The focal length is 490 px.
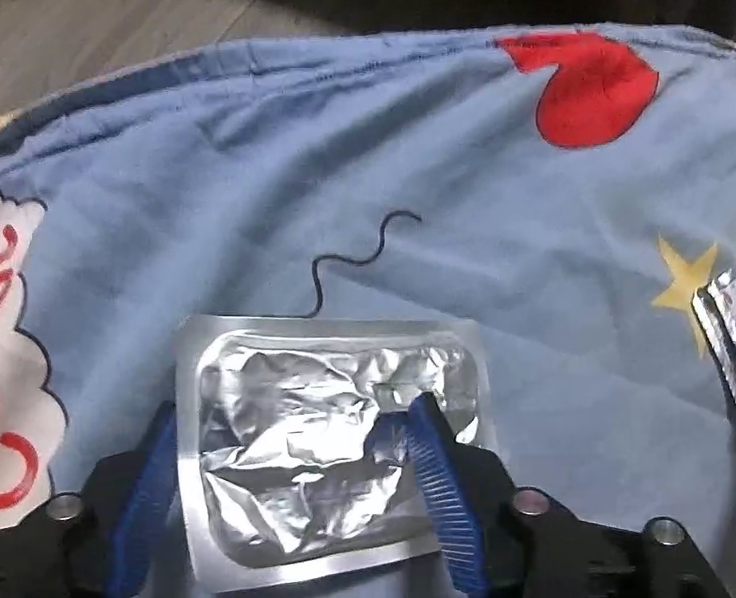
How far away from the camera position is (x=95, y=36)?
48.2 cm

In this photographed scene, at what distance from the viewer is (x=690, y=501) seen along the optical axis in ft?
0.473

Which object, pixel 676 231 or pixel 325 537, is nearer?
pixel 325 537

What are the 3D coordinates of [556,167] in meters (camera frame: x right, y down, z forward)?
(0.075, -0.050, 0.178)

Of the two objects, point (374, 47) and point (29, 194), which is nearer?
point (29, 194)

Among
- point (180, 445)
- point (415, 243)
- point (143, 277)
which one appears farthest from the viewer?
point (415, 243)

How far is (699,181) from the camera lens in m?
0.189

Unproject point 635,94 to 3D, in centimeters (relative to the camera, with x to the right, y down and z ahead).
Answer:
(13.1, -9.4, 19.4)

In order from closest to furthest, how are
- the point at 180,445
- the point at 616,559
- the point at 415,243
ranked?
the point at 616,559 < the point at 180,445 < the point at 415,243

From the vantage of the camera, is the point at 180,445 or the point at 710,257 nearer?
the point at 180,445

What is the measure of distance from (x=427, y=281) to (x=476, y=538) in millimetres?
95

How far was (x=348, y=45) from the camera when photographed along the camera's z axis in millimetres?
179

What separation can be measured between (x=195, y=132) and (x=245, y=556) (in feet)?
0.442

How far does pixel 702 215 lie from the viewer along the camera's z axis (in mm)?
183

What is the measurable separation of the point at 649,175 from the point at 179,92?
0.196 m

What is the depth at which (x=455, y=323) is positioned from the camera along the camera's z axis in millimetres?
154

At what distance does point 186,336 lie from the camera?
0.123 metres

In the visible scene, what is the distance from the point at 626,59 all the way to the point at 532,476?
0.193m

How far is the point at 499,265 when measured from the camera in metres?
0.163

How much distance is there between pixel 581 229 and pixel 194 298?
139 mm

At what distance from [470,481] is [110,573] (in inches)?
2.62

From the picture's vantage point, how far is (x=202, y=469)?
113 mm

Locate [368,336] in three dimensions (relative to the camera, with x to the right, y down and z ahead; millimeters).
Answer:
(0, 10, 135)
